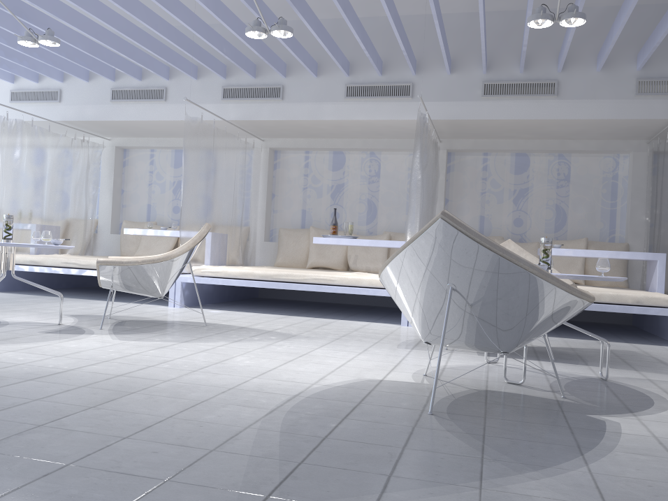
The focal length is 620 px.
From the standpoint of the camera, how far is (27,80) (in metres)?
7.52

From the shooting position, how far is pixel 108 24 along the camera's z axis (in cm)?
536

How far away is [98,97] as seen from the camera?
7265 millimetres

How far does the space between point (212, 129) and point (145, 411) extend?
4.71m

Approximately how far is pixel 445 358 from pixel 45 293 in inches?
190

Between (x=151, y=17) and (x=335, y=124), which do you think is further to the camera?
(x=335, y=124)

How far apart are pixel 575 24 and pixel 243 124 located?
386 cm

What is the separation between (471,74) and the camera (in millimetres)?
6189

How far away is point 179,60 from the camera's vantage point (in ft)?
21.5

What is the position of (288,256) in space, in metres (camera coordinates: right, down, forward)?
(-0.55, 0.08, 7.50)

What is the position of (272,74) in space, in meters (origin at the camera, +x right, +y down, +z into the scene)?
(-0.67, -1.91, 6.73)

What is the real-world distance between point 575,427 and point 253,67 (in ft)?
18.0

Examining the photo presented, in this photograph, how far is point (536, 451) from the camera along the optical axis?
74.5 inches

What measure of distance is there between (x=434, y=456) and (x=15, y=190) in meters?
6.37

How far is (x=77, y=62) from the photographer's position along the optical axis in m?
6.58

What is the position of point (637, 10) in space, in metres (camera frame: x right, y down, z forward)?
(2.85, -2.25, 5.82)

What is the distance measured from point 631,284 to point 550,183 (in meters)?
1.41

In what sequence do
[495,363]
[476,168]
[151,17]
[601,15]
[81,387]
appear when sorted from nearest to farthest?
1. [81,387]
2. [495,363]
3. [151,17]
4. [601,15]
5. [476,168]

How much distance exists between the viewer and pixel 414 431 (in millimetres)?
2035

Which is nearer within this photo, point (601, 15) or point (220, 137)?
point (601, 15)

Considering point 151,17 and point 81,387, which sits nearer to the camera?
point 81,387

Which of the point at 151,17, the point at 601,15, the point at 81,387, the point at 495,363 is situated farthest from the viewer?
the point at 601,15

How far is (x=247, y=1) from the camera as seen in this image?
473 cm
